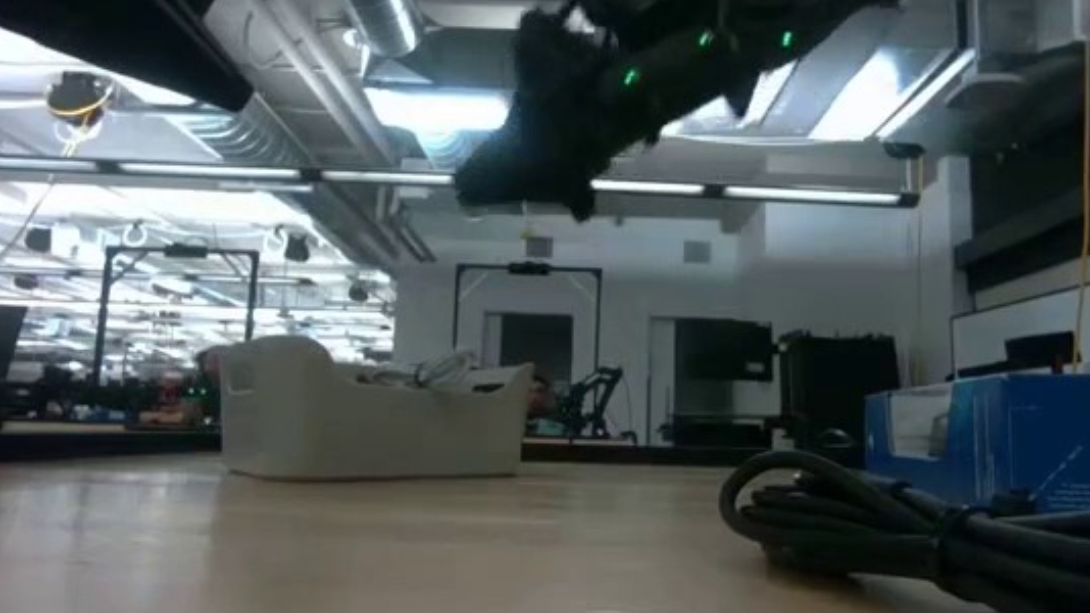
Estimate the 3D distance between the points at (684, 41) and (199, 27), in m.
0.319
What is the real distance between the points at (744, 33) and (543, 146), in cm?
16.0
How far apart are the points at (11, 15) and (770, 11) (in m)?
0.397
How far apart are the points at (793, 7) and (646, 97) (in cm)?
11.0
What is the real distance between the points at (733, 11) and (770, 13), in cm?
2.5
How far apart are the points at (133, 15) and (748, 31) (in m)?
0.366
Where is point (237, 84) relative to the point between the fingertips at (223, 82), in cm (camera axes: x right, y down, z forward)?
0.2, -0.2, 0.5
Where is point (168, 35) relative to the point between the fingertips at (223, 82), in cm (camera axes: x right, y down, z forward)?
-0.9, -0.8, -1.4
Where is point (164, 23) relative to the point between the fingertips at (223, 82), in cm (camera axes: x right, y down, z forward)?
-0.9, -1.1, -1.6
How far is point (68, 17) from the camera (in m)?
0.195
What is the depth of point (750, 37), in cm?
45.1
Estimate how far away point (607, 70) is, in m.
0.448
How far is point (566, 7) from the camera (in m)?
0.441
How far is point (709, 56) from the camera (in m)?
0.450
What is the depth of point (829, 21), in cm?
46.0
